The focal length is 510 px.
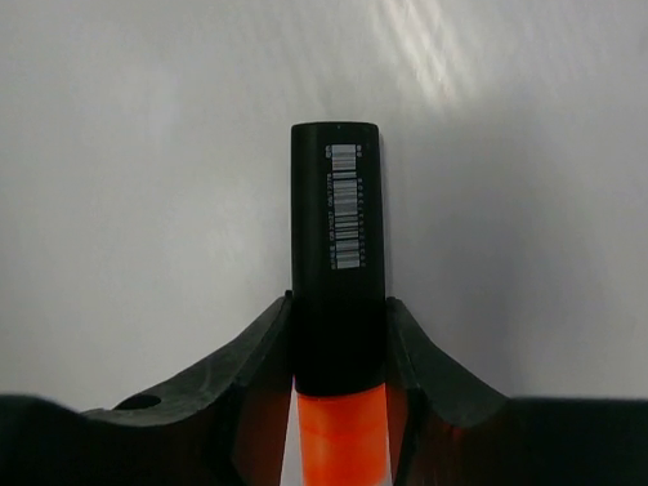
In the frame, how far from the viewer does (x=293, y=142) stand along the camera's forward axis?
0.444ft

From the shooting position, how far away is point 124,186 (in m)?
0.162

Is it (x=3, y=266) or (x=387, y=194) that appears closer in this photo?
(x=387, y=194)

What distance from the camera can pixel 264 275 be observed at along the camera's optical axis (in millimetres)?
158

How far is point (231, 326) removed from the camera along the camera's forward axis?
0.537 ft

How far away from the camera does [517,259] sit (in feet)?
0.463

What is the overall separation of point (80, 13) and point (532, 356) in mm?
168

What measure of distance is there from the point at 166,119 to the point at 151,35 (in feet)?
0.079

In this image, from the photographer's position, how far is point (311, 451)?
14.3 cm

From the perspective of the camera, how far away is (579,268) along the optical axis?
0.138m

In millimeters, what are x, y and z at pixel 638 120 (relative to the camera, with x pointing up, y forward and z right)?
(32, 127, 83)

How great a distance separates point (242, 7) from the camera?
0.144m

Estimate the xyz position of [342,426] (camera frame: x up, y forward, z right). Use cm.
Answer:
(-5.0, 13.9, 0.5)

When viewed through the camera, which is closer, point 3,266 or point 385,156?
point 385,156

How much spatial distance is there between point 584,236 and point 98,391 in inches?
6.51

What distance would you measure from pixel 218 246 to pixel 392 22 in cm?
8.3

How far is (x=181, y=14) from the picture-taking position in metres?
0.148

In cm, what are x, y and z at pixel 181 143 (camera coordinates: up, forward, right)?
(3.0, 15.5, -4.3)

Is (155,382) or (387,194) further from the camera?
(155,382)

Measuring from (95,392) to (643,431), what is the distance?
0.183 metres

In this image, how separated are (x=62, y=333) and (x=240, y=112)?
0.099 meters
